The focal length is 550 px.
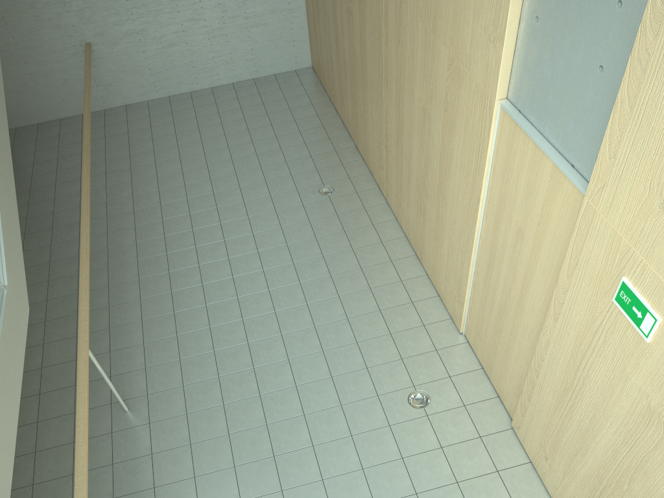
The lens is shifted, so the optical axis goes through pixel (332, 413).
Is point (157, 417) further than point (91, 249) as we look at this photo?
No

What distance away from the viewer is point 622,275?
2607mm

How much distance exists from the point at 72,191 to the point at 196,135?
181 cm

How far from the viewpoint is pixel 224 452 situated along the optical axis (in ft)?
14.7

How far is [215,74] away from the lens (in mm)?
8155

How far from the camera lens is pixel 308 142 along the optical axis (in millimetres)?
7128

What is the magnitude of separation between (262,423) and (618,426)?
2.69 m

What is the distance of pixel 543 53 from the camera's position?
2.89 metres

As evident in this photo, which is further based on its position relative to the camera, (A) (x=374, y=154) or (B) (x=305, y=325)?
(A) (x=374, y=154)

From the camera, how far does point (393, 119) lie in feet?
17.4

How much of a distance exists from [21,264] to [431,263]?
11.3ft

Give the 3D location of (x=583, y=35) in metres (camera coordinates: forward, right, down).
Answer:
(2.56, 1.17, -1.76)

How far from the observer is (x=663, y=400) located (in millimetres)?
2554

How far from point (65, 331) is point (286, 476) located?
2880 mm

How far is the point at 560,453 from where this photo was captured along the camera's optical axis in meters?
3.68

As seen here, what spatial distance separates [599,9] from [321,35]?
5.96 m

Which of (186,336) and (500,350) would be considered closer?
(500,350)

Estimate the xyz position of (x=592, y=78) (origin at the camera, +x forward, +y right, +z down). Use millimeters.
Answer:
(2572, 1219, -1565)

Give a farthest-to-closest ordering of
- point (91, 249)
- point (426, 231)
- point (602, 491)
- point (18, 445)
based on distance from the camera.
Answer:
point (91, 249)
point (426, 231)
point (18, 445)
point (602, 491)

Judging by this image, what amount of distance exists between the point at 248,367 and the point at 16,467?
6.86ft

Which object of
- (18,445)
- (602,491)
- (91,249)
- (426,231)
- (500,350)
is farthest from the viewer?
(91,249)

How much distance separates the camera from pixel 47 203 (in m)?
6.82

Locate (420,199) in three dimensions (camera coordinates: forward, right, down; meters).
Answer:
(5.12, 0.82, -1.99)
